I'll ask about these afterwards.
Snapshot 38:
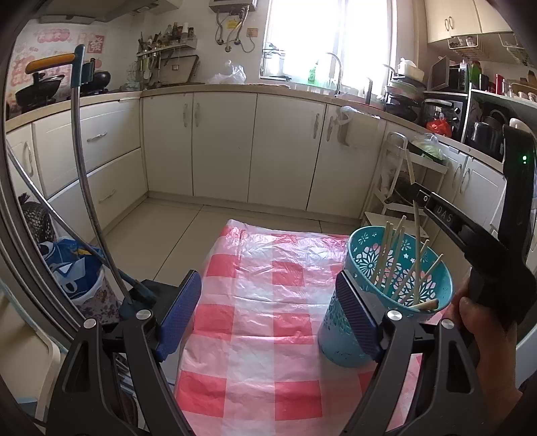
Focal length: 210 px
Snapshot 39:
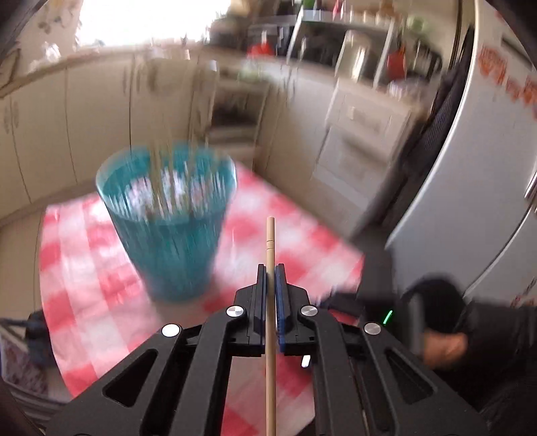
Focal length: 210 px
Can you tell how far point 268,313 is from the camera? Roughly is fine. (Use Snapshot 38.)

about 28 cm

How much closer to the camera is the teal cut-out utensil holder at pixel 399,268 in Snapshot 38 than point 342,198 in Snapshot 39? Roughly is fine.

73 cm

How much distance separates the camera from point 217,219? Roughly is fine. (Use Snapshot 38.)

about 125 cm

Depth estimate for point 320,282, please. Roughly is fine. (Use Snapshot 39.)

about 30 cm

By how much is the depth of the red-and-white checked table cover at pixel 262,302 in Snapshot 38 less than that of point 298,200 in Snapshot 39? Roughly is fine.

89 cm

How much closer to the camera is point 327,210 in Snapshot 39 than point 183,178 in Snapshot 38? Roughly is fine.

21 cm

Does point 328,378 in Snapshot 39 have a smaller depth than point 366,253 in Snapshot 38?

yes

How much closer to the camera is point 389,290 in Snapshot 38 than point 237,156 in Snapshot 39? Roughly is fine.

79 cm

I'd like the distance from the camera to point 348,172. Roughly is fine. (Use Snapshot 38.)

about 114 cm

